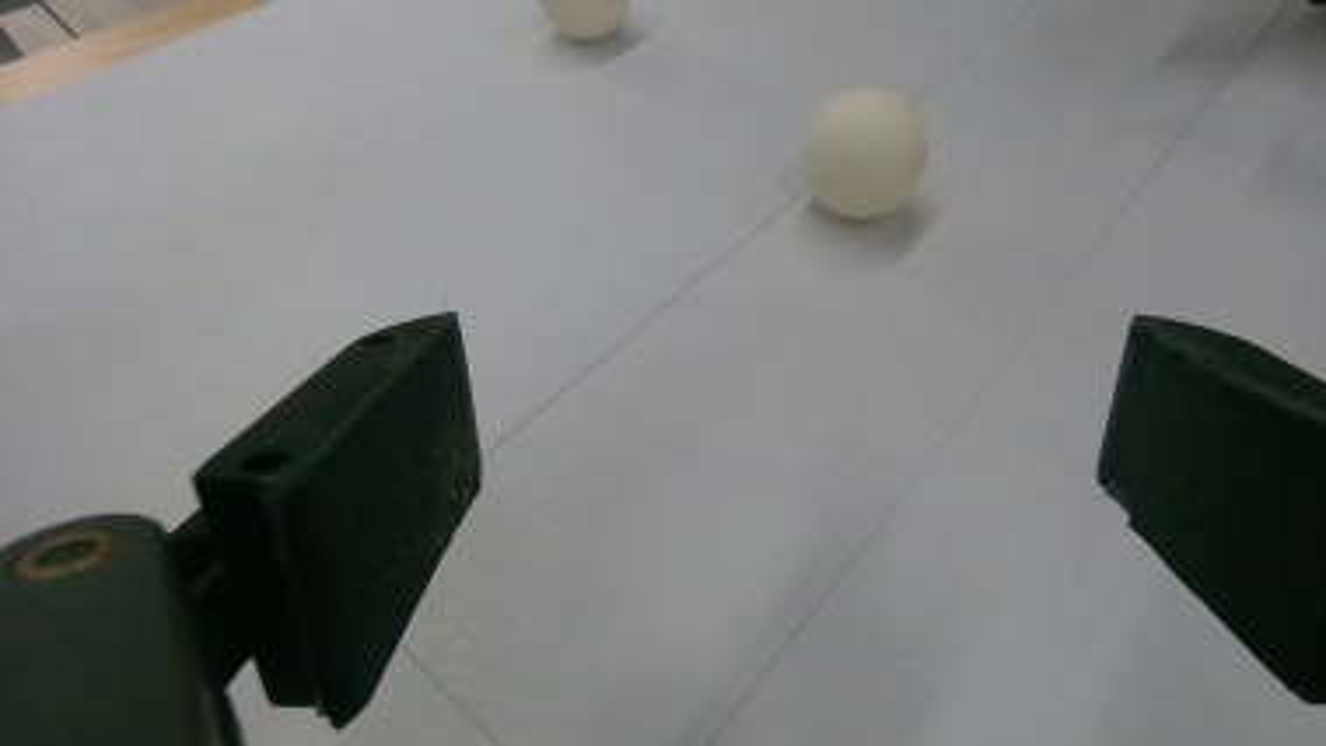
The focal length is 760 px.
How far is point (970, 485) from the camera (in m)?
0.187
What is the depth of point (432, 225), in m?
0.255
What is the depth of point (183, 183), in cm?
27.2
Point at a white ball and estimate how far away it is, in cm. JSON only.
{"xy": [869, 134], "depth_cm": 22.8}
